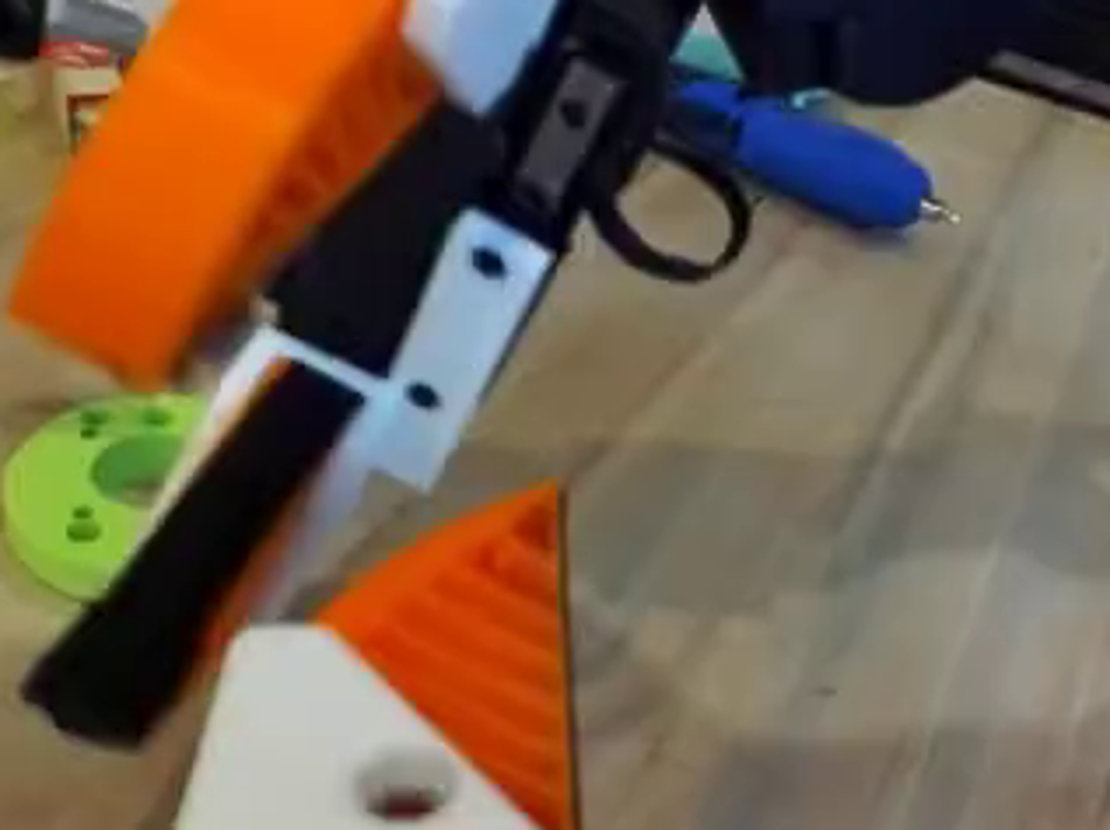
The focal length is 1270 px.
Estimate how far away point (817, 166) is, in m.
0.665
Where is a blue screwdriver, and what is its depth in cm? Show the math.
Location: (814, 155)
Opposite edges: (784, 196), (819, 112)
Span in the image = √((819 - 784)² + (196 - 112)²) = 91 px
Physical span ≈ 4.7 cm
Distance from the camera = focal length × physical span / span in the image = 1270 × 4.7 / 91 = 65.6 cm
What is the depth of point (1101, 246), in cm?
71.4
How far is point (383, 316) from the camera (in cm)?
23.6
